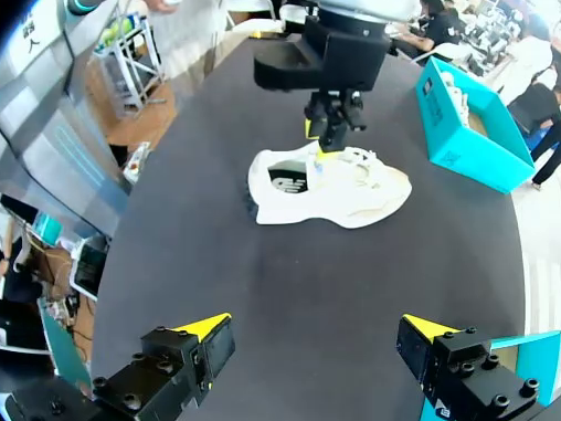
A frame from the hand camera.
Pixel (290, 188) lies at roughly 38.3 cm from the camera.
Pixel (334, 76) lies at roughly 17.7 cm from the camera.
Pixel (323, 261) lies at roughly 37.0 cm from the camera.
